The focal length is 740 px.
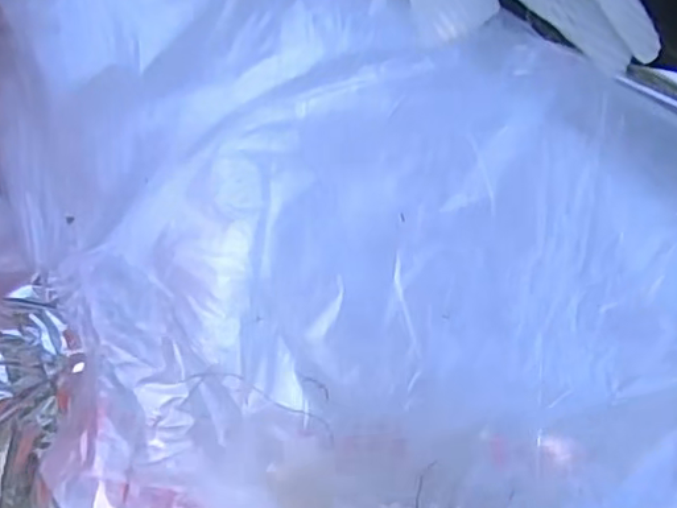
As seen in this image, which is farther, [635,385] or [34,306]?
[34,306]

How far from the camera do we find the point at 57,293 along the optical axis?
679 mm

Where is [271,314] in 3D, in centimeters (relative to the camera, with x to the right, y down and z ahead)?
(-5.6, 5.4, 63.4)

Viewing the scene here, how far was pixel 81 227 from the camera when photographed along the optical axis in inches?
25.96

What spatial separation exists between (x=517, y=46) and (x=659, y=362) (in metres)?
0.29

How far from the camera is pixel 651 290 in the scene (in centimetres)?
60.2

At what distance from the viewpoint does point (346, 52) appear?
1.852ft

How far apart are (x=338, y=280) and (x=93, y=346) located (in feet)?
0.74

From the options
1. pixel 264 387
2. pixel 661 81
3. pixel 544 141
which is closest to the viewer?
pixel 661 81

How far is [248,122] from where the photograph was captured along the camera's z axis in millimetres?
601

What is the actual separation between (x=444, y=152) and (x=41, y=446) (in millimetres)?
430

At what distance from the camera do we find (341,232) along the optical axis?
620mm

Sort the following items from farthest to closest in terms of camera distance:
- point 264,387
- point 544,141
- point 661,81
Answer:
1. point 264,387
2. point 544,141
3. point 661,81

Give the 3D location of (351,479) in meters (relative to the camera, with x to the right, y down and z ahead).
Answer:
(0.012, 0.196, 0.623)

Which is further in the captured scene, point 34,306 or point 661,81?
point 34,306

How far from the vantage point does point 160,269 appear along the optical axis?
65.3 cm

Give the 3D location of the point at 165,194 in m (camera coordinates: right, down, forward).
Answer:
(-0.142, -0.047, 0.635)

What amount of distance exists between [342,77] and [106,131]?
196mm

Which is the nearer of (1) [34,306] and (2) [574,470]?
(2) [574,470]

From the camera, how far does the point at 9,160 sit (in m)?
0.64

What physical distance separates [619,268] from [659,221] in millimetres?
50

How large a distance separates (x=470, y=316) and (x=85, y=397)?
346 millimetres

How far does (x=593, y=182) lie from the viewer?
22.69 inches
